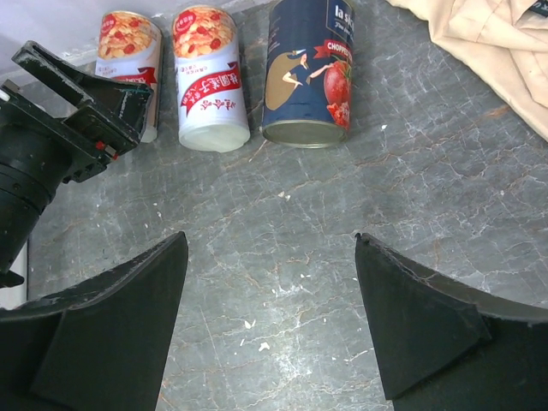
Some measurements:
### How far does the camera sit from pixel column 305, row 152?
1: 51 mm 2: 174 mm 3: 319 mm 4: 95 mm
3

### Tell me how far into the scene pixel column 421, row 36 sits, measured from the camera.
1: 293 mm 2: 624 mm 3: 1331 mm 4: 137 mm
1

### Please tell me the depth of pixel column 82, row 389 as seen from the camera.
1: 70 mm 2: 9 mm 3: 18 mm 4: 36 mm
1

### Depth check: which is nearer the camera, pixel column 198, row 364 or pixel column 25, row 207?
1: pixel column 198, row 364 2: pixel column 25, row 207
2

### What depth would a depth sensor at the camera report for pixel column 70, row 167?
1: 161 mm 2: 932 mm 3: 289 mm 4: 519 mm
3

